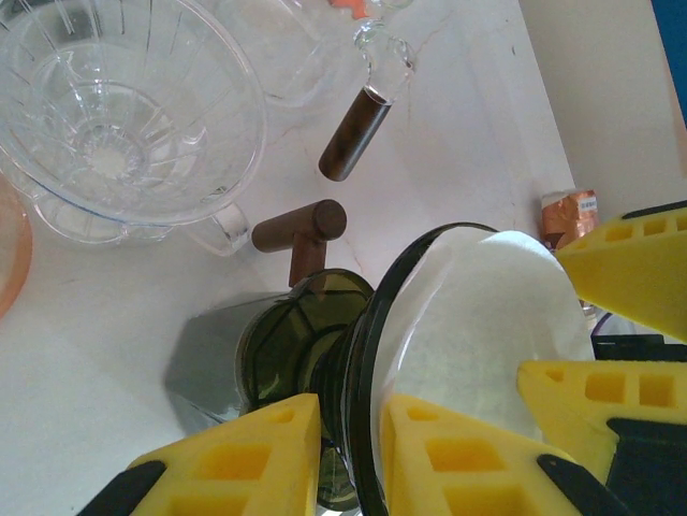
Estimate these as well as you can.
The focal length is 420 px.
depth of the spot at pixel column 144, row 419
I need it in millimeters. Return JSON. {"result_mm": 217}
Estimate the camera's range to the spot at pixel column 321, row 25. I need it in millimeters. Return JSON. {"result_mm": 340}
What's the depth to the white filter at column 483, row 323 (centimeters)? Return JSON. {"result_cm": 13}
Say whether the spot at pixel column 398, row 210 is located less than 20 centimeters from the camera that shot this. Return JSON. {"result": false}
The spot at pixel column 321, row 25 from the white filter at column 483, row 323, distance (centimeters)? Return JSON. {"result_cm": 30}
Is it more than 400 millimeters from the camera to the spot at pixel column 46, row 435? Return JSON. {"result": false}
